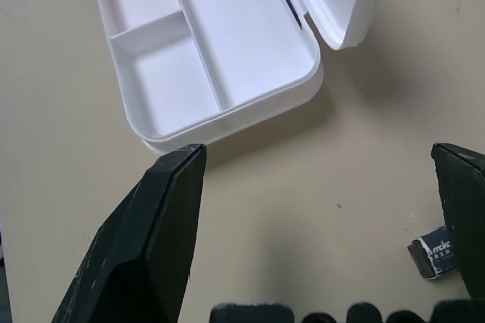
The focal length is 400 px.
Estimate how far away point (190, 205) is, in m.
0.106
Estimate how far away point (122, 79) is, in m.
0.191
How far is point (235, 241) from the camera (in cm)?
16.5
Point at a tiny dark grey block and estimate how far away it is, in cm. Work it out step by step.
Position in the image: (434, 254)
Endpoints: (425, 235), (443, 273)
Apparent size = √((443 - 425)² + (273 - 235)²) = 42 px
Real size ≈ 1.5 cm
Depth = focal length × real size / apparent size = 400 × 1.5 / 42 = 14.3 cm
